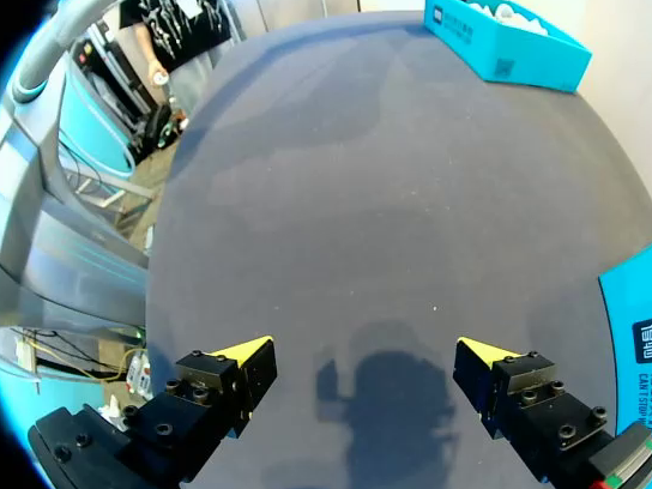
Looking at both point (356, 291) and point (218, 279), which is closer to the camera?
point (356, 291)

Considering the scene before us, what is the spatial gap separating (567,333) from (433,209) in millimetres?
228

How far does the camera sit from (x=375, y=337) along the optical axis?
0.766 ft

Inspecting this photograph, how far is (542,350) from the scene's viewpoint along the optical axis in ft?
0.585

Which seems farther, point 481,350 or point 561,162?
point 561,162

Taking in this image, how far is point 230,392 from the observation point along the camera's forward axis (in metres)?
0.072

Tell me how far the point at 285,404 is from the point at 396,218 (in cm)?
23.9

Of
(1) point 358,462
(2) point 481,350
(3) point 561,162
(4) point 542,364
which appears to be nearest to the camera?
(4) point 542,364

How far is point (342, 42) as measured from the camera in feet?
1.617

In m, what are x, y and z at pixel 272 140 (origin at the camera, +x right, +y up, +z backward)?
(-0.089, 0.164, -0.374)

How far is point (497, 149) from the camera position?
28.2cm

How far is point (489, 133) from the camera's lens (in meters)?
0.295

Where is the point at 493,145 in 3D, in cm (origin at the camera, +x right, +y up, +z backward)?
(23.5, 14.7, -28.6)

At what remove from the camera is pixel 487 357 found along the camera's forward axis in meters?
0.074

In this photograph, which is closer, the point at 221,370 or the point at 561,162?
the point at 221,370

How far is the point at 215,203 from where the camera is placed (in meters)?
0.351

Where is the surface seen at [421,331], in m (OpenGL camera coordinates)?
(0.092, -0.086, -0.225)

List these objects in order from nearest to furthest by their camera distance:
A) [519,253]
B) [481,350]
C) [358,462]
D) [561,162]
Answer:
[481,350]
[358,462]
[519,253]
[561,162]

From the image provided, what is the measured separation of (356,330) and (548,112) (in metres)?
0.522

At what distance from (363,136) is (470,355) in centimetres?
32.2

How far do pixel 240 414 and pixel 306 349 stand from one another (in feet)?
0.580

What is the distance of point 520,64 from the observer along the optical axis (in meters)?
0.284

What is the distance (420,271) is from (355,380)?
0.428 ft
